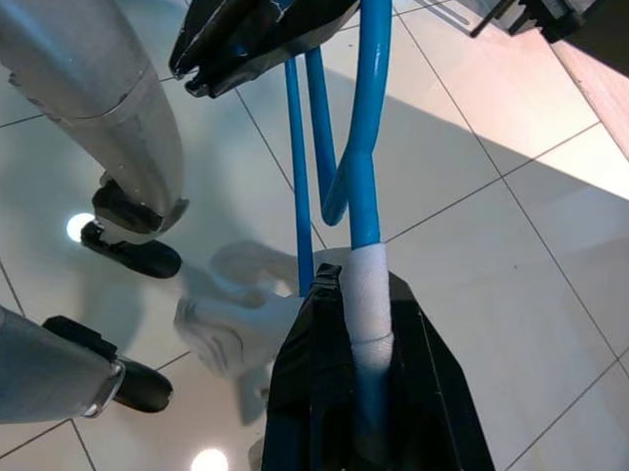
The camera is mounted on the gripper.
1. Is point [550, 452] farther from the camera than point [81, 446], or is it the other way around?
point [550, 452]
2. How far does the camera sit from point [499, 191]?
38.1 inches
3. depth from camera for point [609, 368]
35.7 inches
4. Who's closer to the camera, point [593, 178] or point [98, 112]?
point [98, 112]
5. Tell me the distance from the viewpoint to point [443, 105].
39.3 inches
